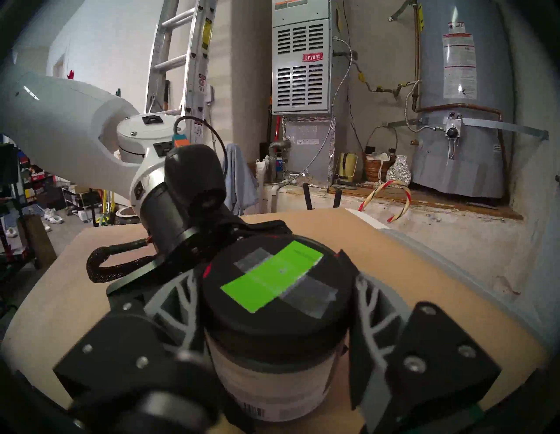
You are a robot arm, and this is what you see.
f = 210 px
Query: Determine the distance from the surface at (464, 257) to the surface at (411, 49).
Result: Approximately 153.2 cm
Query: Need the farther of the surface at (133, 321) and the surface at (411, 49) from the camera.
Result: The surface at (411, 49)
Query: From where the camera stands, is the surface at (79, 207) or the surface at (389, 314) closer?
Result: The surface at (389, 314)
